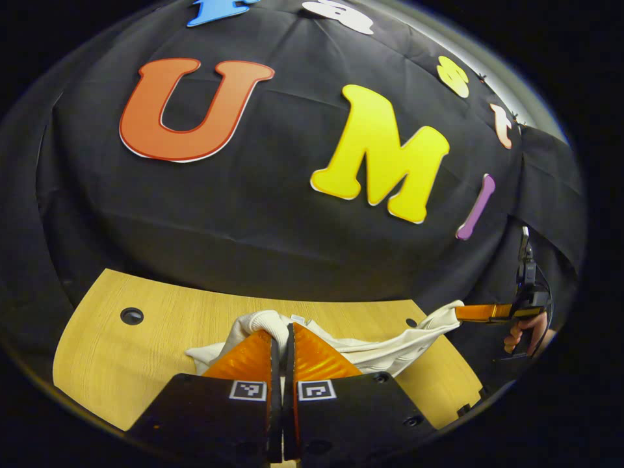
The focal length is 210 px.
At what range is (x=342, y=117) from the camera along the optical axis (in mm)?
377

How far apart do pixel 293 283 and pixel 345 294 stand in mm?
194

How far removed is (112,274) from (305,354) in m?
0.553

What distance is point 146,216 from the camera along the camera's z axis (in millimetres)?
335

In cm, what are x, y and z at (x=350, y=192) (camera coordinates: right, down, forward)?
(8.9, -10.8, 45.9)

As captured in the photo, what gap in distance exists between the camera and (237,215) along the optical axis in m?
0.407

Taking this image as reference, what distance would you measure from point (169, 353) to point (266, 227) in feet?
1.183

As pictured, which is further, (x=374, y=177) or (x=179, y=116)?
(x=374, y=177)

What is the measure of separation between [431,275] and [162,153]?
98.4cm

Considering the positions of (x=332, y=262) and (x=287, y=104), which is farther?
(x=332, y=262)

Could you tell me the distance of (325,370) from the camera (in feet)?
0.259

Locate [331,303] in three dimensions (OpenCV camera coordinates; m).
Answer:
(0.064, 0.243, 0.613)

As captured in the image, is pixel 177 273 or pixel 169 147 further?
pixel 177 273

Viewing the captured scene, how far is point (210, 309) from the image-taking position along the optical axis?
0.414 metres

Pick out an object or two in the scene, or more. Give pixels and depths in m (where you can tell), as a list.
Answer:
- cream sweatshirt [391, 351]
- wooden table [157, 325]: 0.294 m

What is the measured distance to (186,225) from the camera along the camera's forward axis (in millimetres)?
379

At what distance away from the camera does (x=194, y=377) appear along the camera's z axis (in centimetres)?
5.6

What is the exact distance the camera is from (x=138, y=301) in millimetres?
318
